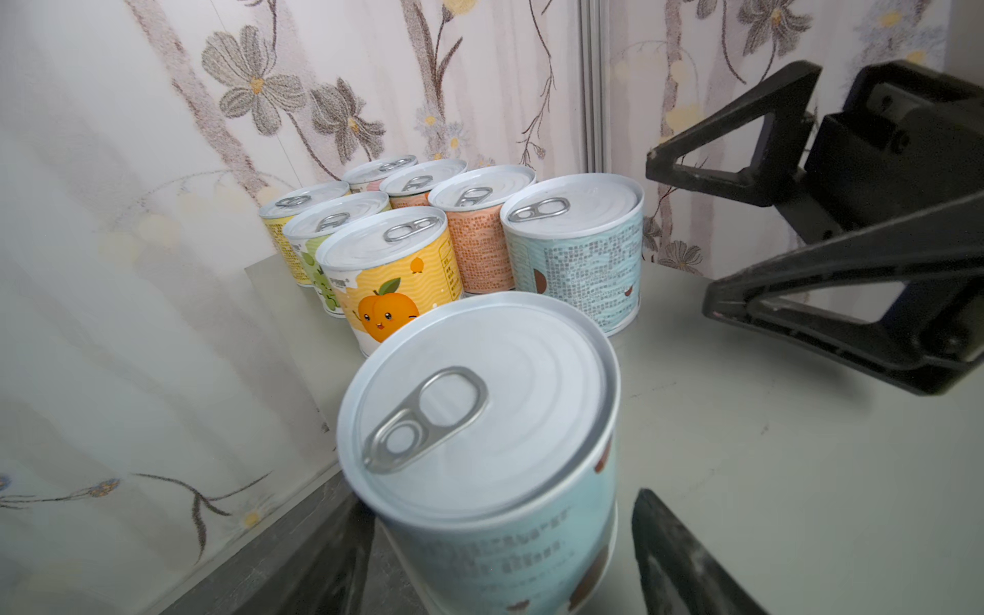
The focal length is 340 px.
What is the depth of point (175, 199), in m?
0.387
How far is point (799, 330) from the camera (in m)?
0.122
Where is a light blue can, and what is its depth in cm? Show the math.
Location: (479, 426)
Edges: (337, 453), (612, 453)
Apparent size = 612 - 337 = 275 px
Actual size: about 6.3 cm
Depth = focal length * actual size / apparent size = 340 * 6.3 / 275 = 7.8 cm
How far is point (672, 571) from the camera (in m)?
0.071
